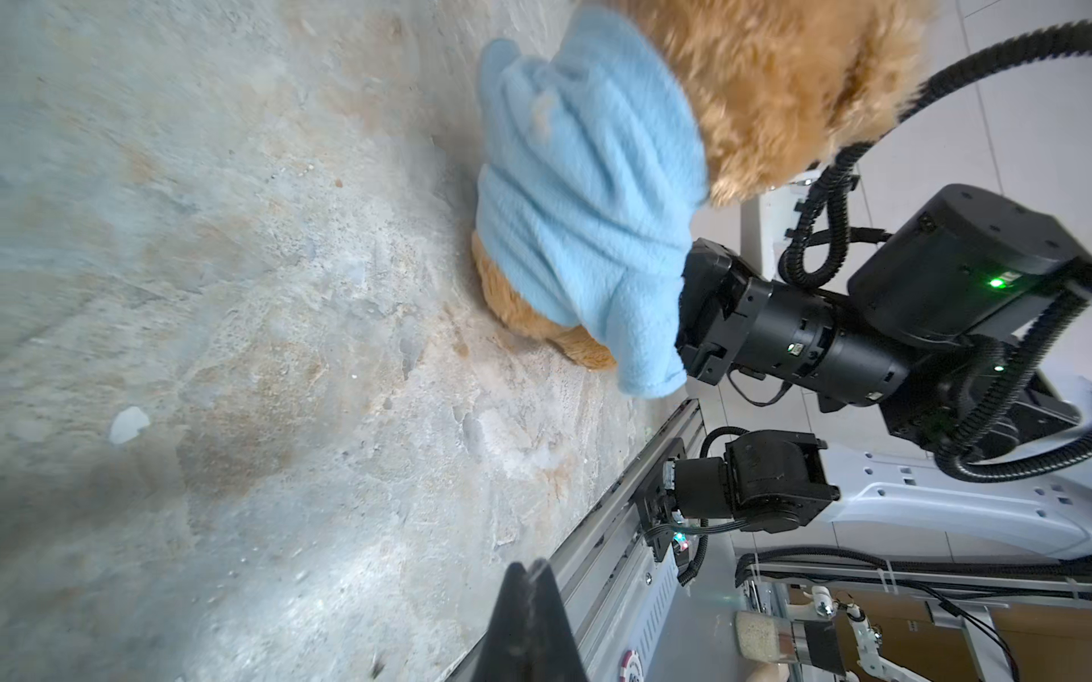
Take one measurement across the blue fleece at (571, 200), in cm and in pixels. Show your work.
Actual size ≈ 10.1 cm
Edges: (479, 199), (701, 202)
Apparent size = √((701 - 479)² + (202 - 199)²) = 222 px
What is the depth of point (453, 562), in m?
0.19
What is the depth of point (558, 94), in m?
0.15
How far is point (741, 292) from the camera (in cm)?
21.5
